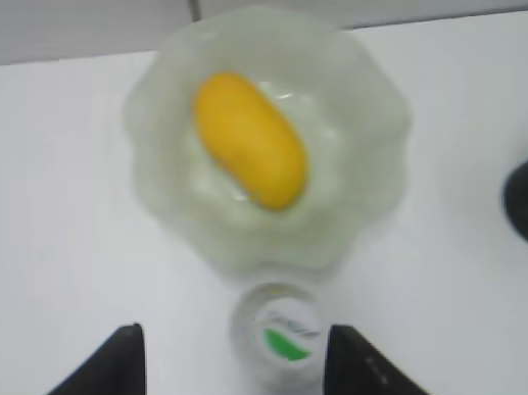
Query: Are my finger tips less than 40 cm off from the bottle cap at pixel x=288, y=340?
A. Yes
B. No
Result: A. Yes
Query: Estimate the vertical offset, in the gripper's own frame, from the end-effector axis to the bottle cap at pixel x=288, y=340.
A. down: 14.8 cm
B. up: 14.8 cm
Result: A. down: 14.8 cm
